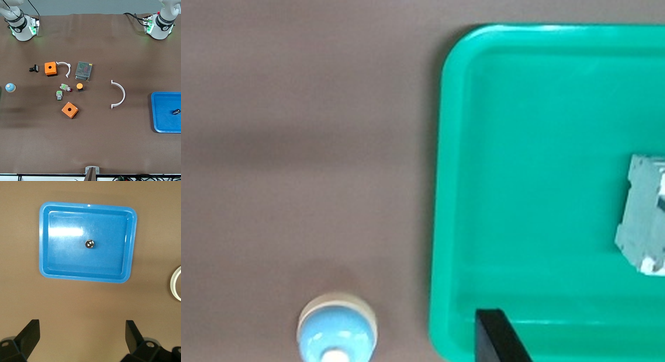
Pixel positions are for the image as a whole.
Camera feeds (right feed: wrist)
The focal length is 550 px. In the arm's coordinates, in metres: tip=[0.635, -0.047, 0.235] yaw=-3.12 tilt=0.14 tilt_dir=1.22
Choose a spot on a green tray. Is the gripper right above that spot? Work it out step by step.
Green tray: at (532, 203)
Where the gripper would land: (349, 122)
Gap right in the image ≈ 0.138 m
Gap up in the image ≈ -0.064 m
Image right, in the arm's axes = (cos(yaw), sin(yaw)) = (cos(-3.12), sin(-3.12)) = (-1.000, -0.022)
Image up, in the arm's axes = (-sin(yaw), cos(yaw)) = (0.022, -1.000)
Move = gap right × image right + gap up × image up = 0.138 × (-1.000, -0.022) + (-0.064) × (0.022, -1.000) = (-0.139, 0.061) m
Goal = tip + move = (0.635, -0.047) + (-0.139, 0.061) = (0.496, 0.014) m
Distance to move = √((-0.139)² + 0.061²) = 0.152 m
Lined up (within 0.02 m)? 0.152 ≥ 0.02, so no
